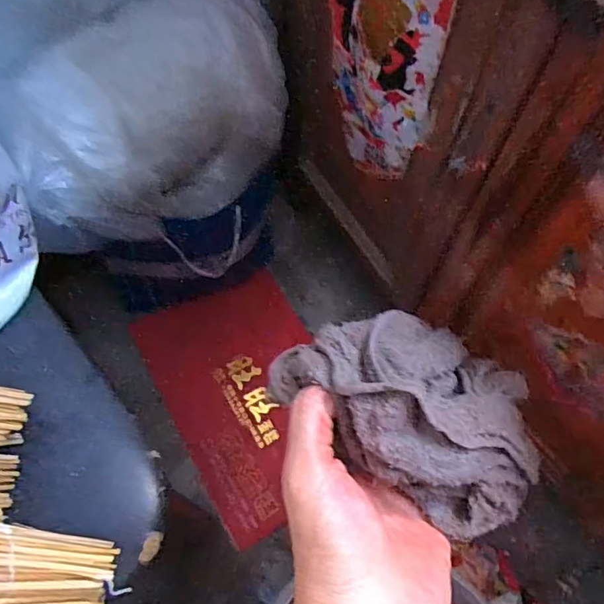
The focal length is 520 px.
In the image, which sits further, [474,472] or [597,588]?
[597,588]

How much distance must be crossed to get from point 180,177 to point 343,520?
44.8 centimetres

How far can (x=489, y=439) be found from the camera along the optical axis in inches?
9.86

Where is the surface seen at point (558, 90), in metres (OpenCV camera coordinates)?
(0.176, -0.145, 0.355)

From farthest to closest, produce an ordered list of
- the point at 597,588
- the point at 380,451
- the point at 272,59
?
the point at 597,588, the point at 272,59, the point at 380,451

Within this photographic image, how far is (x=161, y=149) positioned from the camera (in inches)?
20.97

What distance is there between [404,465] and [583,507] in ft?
2.111

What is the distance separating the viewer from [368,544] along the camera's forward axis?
8.62 inches

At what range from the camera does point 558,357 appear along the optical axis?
50.6 cm

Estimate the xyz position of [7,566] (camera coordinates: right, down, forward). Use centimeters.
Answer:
(-15.8, 14.2, 28.4)

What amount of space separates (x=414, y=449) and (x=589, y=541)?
0.656 meters

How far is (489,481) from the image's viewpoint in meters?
0.259

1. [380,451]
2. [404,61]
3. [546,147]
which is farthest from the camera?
[404,61]

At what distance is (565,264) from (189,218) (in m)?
0.415

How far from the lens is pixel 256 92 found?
52.7 centimetres

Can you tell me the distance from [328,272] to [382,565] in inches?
27.85

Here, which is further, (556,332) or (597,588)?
(597,588)

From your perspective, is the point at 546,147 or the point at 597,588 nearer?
the point at 546,147

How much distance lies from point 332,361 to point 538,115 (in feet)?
0.852

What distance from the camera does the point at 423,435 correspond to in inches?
9.37

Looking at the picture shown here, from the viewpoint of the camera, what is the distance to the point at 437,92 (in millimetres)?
461

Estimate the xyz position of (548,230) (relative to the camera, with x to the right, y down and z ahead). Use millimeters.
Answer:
(208, -60, 436)

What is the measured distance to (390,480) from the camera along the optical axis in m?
0.244
